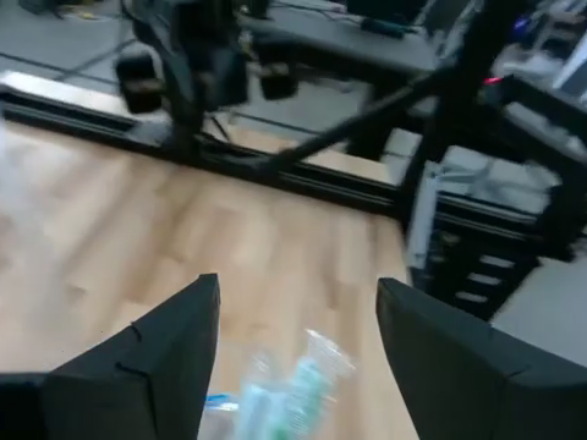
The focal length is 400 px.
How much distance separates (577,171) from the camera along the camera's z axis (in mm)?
592

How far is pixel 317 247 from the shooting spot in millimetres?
537

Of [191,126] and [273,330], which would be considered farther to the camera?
[191,126]

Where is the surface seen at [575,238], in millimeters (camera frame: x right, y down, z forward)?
(425, 29, 630)

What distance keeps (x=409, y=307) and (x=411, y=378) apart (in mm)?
16

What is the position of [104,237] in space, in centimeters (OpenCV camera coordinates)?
(-22.5, 2.1, 45.4)

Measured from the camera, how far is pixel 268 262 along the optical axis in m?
0.49

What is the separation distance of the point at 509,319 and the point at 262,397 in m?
1.74

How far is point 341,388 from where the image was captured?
0.38 metres

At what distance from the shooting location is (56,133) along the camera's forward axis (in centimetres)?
60.2

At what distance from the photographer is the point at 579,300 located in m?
2.02

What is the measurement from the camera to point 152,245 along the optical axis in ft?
1.52

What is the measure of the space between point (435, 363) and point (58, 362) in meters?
0.35

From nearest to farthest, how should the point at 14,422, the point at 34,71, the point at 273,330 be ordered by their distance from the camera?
the point at 14,422
the point at 273,330
the point at 34,71

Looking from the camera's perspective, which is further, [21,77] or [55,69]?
[55,69]

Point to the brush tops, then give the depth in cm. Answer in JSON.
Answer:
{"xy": [295, 378], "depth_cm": 37.2}

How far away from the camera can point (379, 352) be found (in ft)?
1.39

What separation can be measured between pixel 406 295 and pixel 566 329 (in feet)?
7.00
